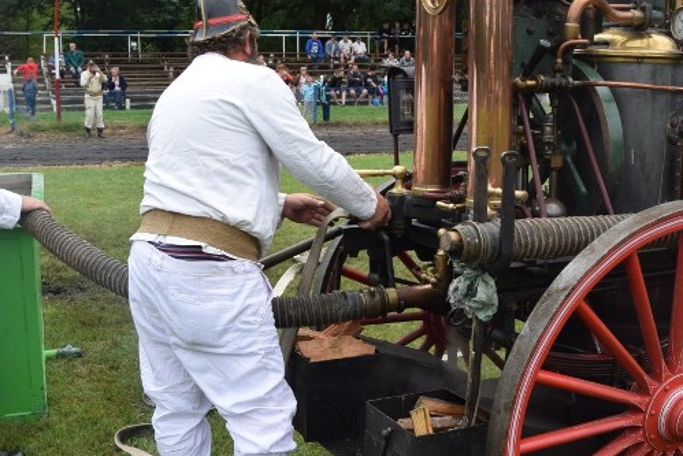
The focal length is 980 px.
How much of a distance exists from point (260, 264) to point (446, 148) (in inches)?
32.0

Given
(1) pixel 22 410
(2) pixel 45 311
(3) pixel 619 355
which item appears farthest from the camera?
(2) pixel 45 311

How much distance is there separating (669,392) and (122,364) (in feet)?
11.1

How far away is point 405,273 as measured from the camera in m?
7.36

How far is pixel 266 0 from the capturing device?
129 feet

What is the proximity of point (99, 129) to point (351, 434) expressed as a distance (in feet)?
57.8

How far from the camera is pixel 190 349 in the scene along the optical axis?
321cm

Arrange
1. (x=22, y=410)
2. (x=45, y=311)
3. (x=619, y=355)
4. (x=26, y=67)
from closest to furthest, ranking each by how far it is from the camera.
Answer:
(x=619, y=355)
(x=22, y=410)
(x=45, y=311)
(x=26, y=67)

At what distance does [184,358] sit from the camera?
323 centimetres

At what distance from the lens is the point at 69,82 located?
86.1 feet

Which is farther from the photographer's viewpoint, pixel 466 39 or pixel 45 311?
pixel 45 311

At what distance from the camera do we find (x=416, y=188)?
142 inches

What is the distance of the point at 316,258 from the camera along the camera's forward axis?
3.55 m

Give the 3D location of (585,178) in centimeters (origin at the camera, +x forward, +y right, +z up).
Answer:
(354, 90, 18)

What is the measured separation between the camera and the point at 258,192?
10.4 ft

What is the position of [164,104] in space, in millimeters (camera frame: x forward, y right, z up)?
(3195, -565, 396)

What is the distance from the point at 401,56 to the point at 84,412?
24884mm

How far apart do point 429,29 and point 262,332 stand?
47.9 inches

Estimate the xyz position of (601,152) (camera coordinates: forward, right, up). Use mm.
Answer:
(3413, 922, 267)

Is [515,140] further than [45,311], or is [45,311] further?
[45,311]

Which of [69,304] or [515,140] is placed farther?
[69,304]

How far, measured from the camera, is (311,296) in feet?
11.0

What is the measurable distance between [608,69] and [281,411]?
167 cm
